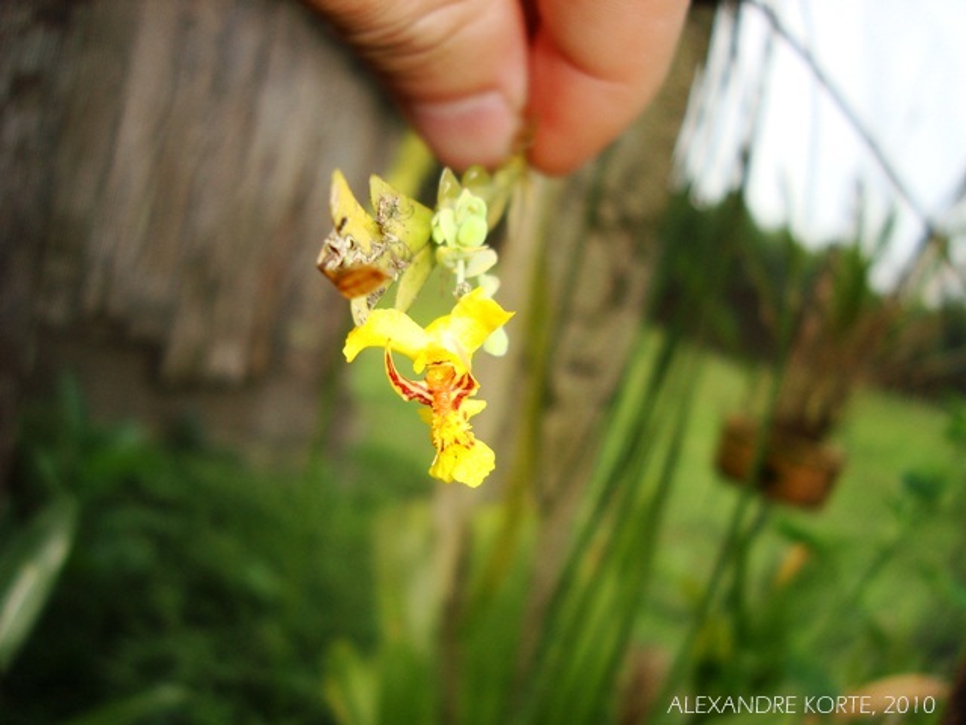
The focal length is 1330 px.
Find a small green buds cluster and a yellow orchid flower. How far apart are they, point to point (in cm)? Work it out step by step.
Small green buds cluster: pixel (467, 240), depth ≈ 16.7 cm
Yellow orchid flower: pixel (439, 376), depth ≈ 16.9 cm
Difference in the image plane ≈ 1.8 cm
Depth difference = 16.9 - 16.7 = 0.2 cm
Total distance = √(difference in the image plane² + depth difference²) = √(1.8² + 0.2²) = 1.8 cm
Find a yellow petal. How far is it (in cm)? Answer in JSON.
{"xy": [468, 323], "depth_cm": 16.5}
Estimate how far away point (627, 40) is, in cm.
18.4
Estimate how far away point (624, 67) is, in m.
0.189
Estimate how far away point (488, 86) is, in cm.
20.5
